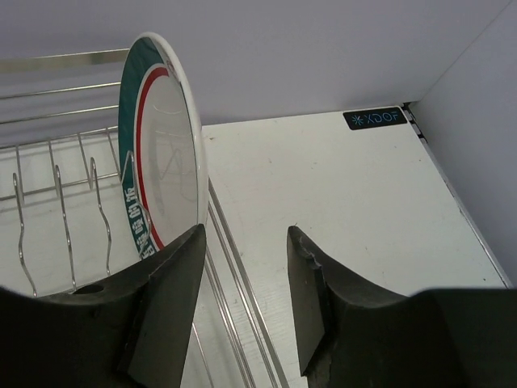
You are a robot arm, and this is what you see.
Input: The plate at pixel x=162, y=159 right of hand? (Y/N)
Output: N.
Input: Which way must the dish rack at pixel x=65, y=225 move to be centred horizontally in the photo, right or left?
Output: Right.
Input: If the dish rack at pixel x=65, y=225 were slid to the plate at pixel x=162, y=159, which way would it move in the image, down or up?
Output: Up.
